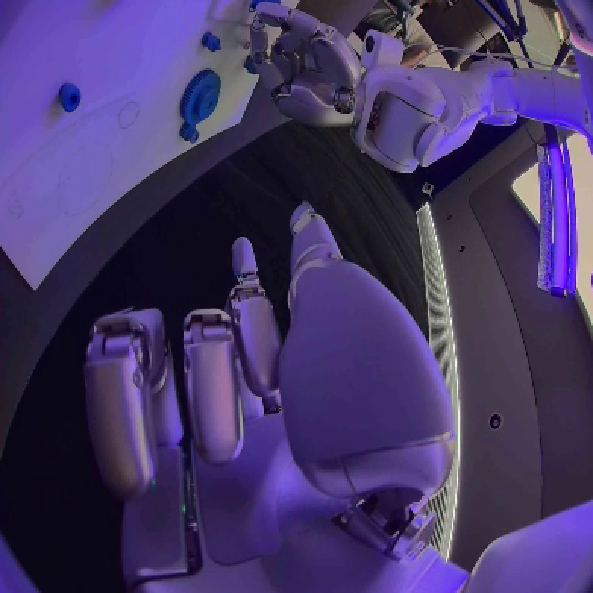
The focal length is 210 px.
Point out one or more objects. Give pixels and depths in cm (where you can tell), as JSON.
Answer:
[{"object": "blue gear", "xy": [200, 93], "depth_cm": 17.1}, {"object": "white task board", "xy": [58, 20]}]

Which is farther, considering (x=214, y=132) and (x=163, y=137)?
(x=214, y=132)

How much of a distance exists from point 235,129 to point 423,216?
2.868 metres

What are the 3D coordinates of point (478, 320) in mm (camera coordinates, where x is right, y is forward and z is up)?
(1321, 1137, -147)

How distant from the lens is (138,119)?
0.132 m

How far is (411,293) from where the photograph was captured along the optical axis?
4.669 ft

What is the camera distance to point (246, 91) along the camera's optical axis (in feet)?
0.881

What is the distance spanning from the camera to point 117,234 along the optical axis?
218 millimetres

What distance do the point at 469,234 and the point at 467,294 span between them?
0.648 meters

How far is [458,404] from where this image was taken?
0.975 meters

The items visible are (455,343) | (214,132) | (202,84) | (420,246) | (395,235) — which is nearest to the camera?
(202,84)

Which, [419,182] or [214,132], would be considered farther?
[419,182]

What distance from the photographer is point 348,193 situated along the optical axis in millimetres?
1278

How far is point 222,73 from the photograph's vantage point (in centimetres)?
19.1

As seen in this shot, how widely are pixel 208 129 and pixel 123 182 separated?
6.08 inches

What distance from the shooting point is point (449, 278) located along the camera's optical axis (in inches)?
61.44

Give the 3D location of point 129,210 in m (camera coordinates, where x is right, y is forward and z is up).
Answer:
(-0.234, 0.220, 0.097)

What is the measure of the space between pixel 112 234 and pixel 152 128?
133mm
